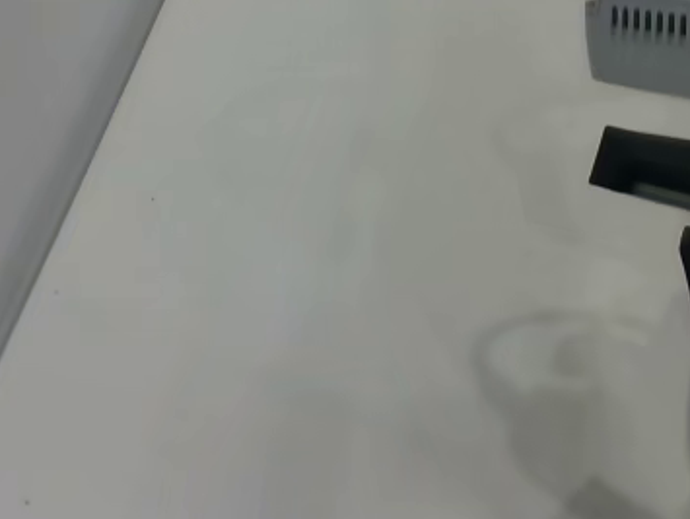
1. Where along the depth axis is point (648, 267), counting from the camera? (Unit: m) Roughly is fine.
Approximately 0.45 m.
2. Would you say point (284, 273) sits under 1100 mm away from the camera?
Yes.
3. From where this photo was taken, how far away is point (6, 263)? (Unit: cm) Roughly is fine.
Approximately 50 cm.
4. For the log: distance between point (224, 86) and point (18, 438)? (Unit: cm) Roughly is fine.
Approximately 20 cm.
